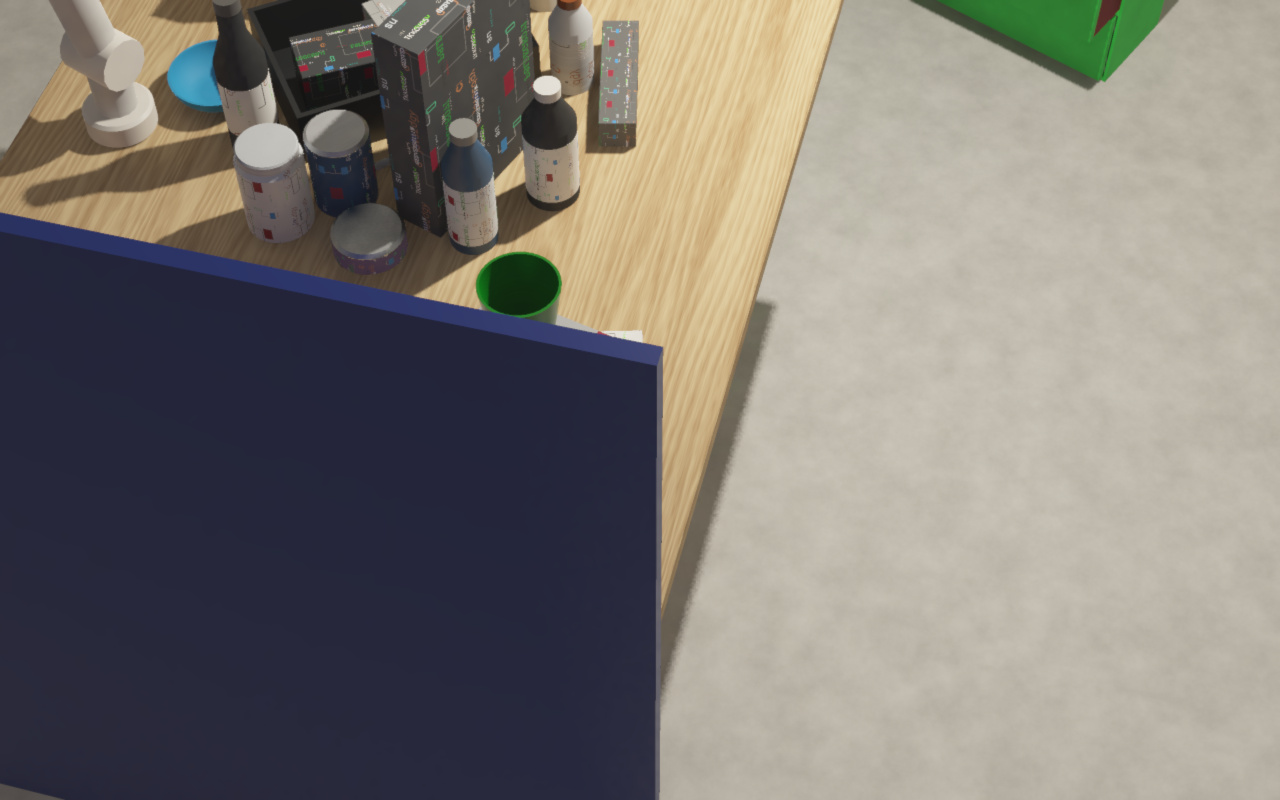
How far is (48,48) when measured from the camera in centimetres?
358.2

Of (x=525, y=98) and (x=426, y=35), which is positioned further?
(x=525, y=98)

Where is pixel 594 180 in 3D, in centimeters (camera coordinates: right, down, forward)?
(-5.3, -25.7, 238.8)

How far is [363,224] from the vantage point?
2.30 metres

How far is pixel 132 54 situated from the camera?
7.691ft

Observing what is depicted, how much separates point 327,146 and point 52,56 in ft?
4.92

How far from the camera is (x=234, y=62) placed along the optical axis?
228.8 centimetres

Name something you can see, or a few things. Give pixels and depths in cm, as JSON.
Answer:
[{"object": "bottle", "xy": [469, 191], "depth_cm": 223.5}]

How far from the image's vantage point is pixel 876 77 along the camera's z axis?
3.53 meters

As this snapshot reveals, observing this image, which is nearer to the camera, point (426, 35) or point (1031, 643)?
point (426, 35)

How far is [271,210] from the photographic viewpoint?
2280mm

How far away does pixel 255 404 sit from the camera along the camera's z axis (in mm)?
1823

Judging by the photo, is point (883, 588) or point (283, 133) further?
point (883, 588)

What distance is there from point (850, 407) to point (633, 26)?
2.764 feet

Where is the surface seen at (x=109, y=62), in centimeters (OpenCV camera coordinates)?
(-60.3, -38.4, 231.7)

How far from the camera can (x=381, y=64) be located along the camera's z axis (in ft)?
7.07

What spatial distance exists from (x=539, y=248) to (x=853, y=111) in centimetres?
129.2

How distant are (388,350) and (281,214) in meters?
0.64
